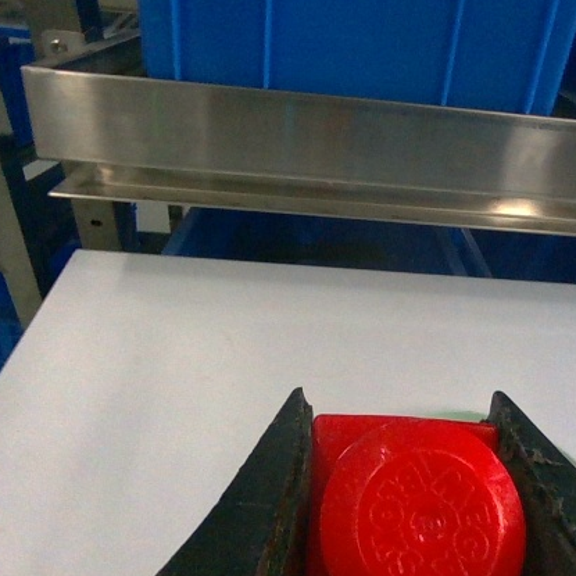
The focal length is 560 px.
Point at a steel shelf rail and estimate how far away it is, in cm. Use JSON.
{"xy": [378, 145], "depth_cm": 40.7}
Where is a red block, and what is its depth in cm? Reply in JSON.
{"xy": [418, 511], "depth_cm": 7.1}
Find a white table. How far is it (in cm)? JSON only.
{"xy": [310, 339], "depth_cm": 46.0}
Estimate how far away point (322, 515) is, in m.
0.072
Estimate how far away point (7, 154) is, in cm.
51.4
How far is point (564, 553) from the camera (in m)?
0.065
